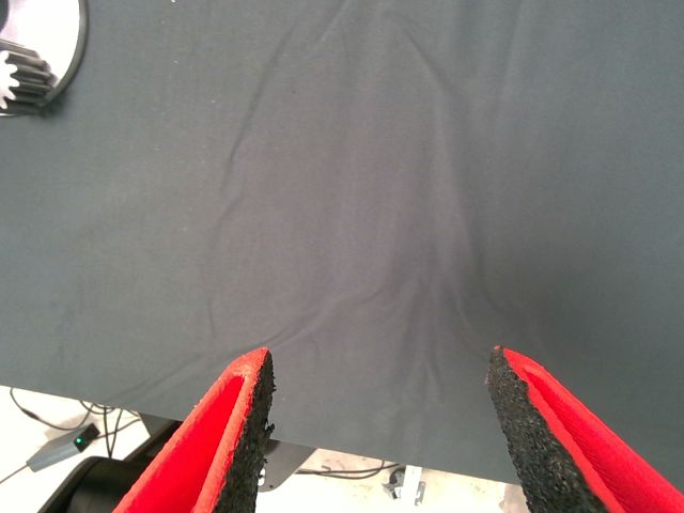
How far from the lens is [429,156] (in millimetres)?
261

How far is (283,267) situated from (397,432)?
0.154 meters

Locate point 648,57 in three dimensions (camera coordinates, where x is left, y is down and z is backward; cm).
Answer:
(-17.6, -12.1, -23.8)

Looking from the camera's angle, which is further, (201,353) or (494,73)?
(201,353)

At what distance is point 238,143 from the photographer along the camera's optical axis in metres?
0.266

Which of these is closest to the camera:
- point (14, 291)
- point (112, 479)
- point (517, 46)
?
point (517, 46)

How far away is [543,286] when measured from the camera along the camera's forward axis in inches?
10.93

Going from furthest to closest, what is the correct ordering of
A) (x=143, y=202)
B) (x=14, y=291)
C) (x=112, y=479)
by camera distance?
(x=112, y=479), (x=14, y=291), (x=143, y=202)

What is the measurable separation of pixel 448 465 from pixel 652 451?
0.151 m

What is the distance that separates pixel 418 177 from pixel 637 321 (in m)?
0.181

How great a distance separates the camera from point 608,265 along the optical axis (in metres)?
0.271

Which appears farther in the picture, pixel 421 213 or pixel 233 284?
pixel 233 284

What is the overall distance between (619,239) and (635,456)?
24.4 cm

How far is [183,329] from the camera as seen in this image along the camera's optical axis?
30.4cm

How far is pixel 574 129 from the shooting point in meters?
0.250

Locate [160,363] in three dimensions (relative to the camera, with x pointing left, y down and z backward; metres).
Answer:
(0.141, 0.076, -0.313)

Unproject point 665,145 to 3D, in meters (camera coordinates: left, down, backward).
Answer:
(-0.196, -0.073, -0.249)

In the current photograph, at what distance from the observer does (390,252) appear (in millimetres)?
279

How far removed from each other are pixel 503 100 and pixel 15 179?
1.085 ft

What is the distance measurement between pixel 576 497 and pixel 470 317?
0.230 m

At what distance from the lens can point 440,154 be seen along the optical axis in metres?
0.260

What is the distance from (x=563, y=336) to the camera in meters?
0.286
